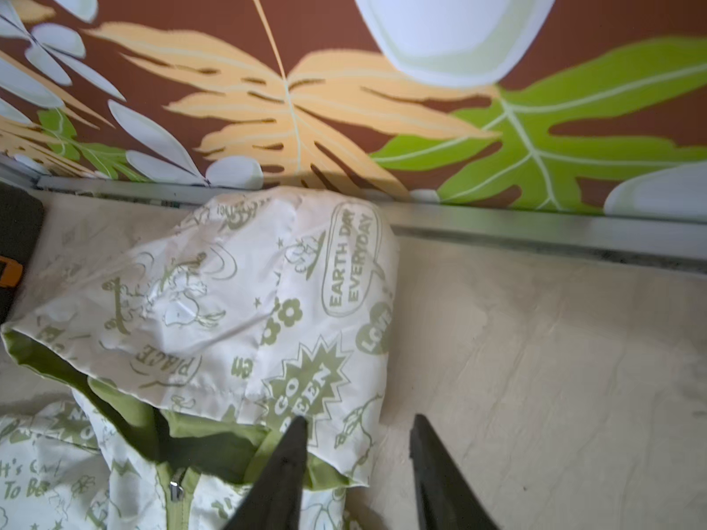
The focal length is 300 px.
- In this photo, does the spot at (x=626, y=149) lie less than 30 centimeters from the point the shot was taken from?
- yes
